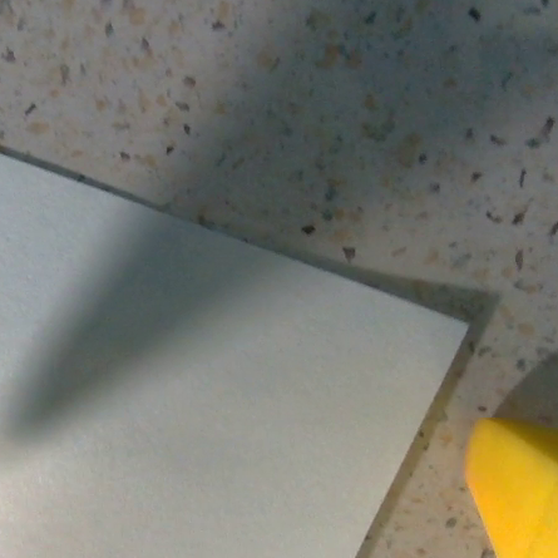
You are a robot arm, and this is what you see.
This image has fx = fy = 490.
In the gripper's frame, the paper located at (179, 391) sits relative to its pointing line, up or down, at 0.005m up.
Laterally, the paper lies away from the gripper tips by 0.009m left.
The forward distance from the fingertips along the approach axis to the paper is 0.009m.
